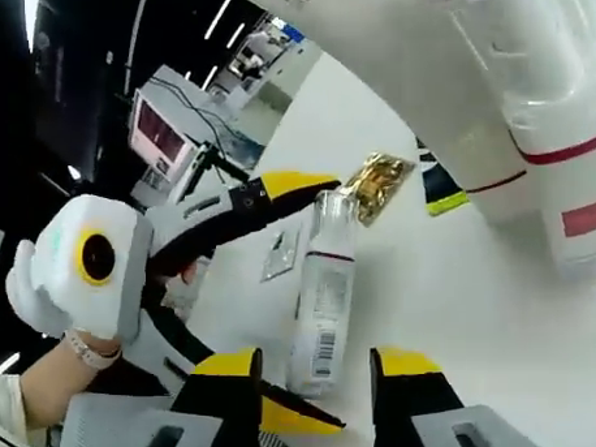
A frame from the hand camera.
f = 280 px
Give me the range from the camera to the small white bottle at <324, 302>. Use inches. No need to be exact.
6 in
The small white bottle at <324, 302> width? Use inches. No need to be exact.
1 in
